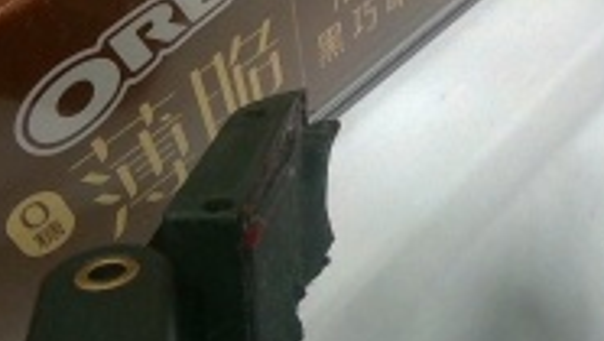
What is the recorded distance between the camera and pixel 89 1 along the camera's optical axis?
87 millimetres

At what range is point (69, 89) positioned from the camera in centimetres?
9.2

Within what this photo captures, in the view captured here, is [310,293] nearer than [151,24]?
No

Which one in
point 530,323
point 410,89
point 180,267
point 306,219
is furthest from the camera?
point 410,89

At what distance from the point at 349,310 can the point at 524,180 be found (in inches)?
1.68

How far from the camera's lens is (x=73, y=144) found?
97 millimetres

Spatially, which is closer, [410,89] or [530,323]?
[530,323]

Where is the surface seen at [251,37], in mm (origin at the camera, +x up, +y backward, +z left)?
(21, -110, 7)

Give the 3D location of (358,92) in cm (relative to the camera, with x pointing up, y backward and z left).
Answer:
(1.6, -14.6, -1.2)

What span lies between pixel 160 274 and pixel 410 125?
87 millimetres

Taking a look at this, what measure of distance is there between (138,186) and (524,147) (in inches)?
2.92

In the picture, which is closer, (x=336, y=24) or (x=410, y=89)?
(x=336, y=24)

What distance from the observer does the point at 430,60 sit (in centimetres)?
15.3

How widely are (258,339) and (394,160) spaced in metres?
0.078

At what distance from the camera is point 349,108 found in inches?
5.78

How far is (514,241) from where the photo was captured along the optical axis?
4.99 inches

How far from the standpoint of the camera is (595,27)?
0.153 m

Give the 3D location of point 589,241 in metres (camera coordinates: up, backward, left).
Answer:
(-0.013, -0.125, -0.053)

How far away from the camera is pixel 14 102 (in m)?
0.087

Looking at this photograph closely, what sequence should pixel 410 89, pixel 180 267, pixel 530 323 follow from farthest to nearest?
pixel 410 89, pixel 530 323, pixel 180 267

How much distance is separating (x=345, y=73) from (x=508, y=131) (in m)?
0.036

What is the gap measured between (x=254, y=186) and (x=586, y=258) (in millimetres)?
78

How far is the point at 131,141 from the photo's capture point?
105 millimetres
